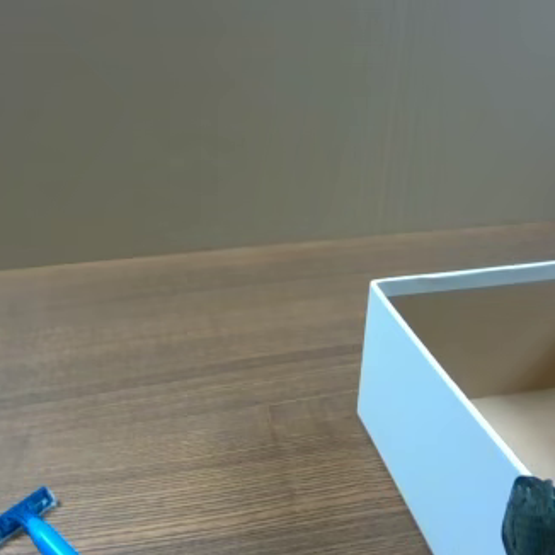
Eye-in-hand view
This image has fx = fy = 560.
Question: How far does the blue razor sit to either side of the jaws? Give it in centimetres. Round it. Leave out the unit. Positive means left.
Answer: 12

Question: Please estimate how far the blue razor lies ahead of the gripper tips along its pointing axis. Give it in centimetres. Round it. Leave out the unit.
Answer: 15

